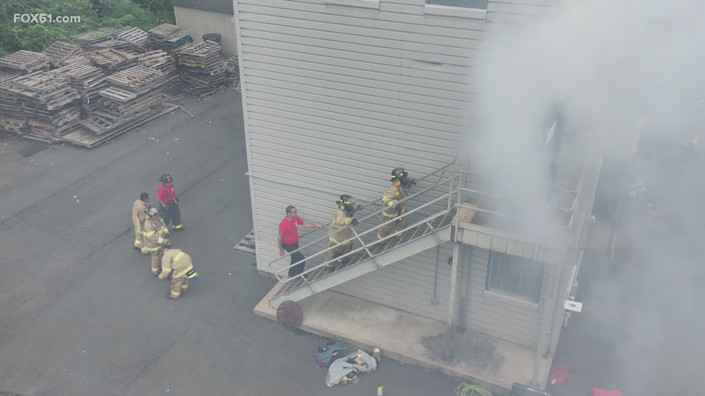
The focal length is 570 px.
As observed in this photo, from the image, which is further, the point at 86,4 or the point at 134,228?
the point at 86,4

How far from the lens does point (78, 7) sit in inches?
914

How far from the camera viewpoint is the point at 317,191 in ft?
33.7

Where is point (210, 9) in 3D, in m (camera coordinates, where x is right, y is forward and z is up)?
(-5.48, 22.06, 7.27)

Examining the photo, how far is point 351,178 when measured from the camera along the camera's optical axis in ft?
32.2

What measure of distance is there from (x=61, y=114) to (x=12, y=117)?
174 cm

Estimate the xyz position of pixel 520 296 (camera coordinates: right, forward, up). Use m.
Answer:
(2.76, 9.40, -1.62)

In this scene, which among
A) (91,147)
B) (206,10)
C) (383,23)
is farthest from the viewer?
(206,10)

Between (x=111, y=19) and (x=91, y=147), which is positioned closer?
(x=91, y=147)

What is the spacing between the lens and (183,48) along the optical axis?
19750 millimetres

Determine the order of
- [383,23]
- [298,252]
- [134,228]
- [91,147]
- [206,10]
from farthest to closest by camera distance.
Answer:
[206,10], [91,147], [134,228], [298,252], [383,23]

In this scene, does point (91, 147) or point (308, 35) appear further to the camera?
point (91, 147)

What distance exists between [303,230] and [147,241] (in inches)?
127

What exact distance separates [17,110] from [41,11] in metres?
7.33

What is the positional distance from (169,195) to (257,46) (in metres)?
4.64

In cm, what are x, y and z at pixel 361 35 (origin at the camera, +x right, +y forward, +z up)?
(14, 865, 246)

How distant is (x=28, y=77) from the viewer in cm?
1661

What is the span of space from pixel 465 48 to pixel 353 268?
386cm

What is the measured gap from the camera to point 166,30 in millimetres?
21094

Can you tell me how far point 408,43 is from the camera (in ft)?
27.6

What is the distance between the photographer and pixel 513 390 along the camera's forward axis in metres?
8.63

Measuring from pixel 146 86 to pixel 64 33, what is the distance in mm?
6412

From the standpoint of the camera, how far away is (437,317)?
1031 centimetres
